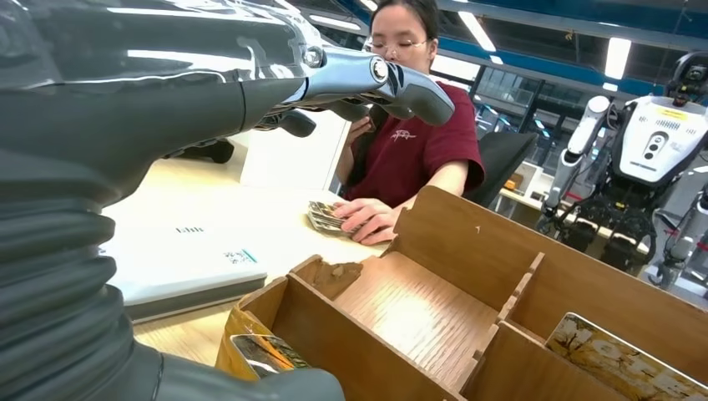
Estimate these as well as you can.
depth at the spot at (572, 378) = 6.5 in
